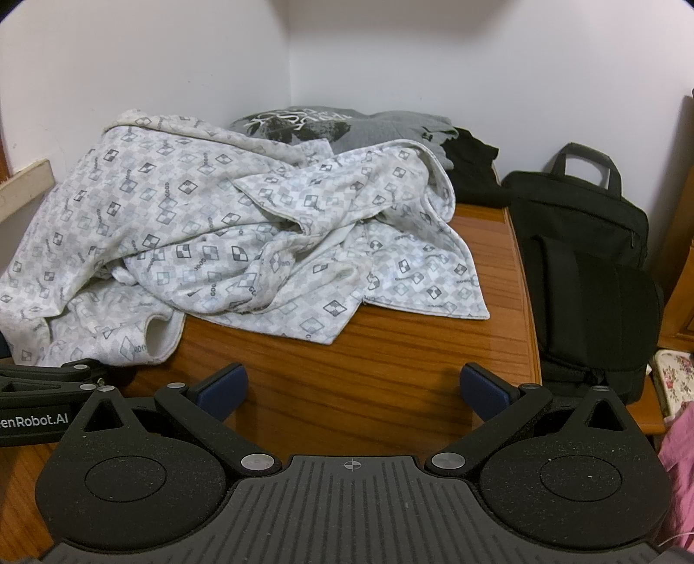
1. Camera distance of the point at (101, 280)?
roughly 17.7 cm
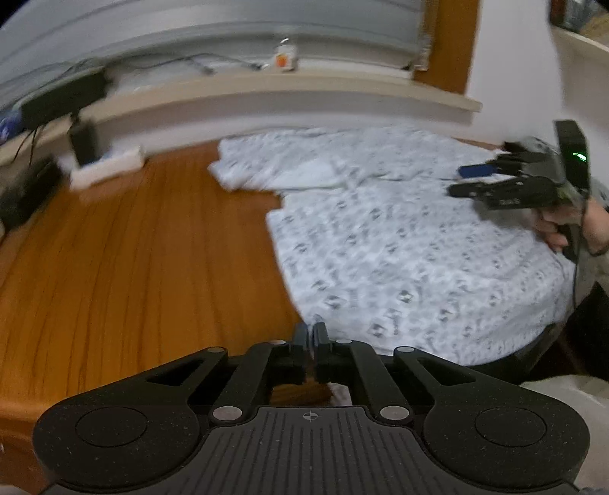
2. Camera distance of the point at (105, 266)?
roughly 21.7 cm
